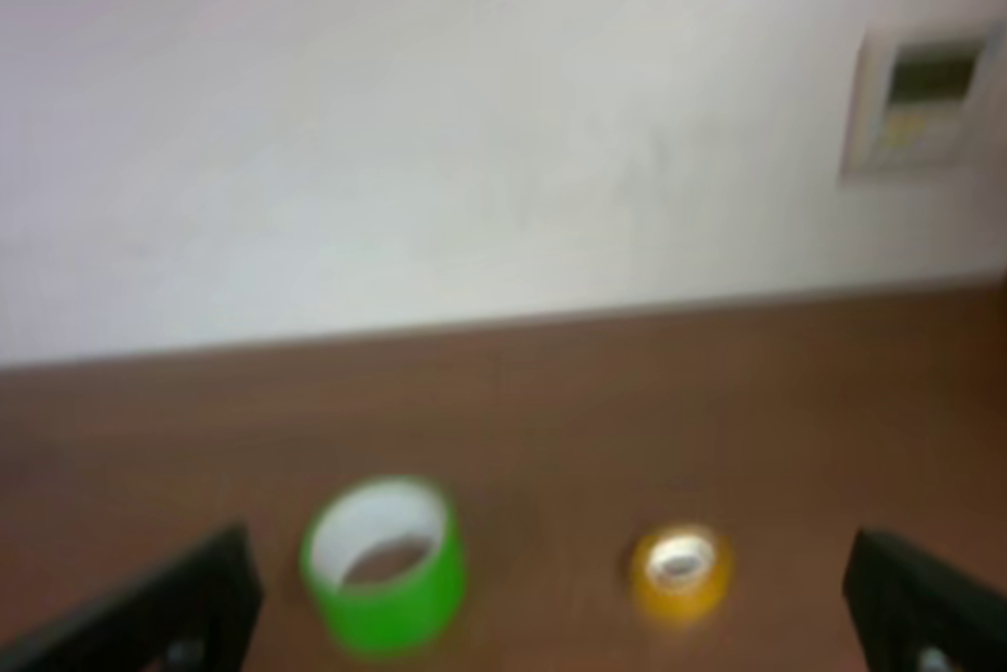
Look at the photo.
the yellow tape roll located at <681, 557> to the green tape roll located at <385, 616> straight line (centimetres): 17.7
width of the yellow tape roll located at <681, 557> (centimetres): 5.9
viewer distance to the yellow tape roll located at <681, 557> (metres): 0.379
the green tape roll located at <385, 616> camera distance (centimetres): 33.7
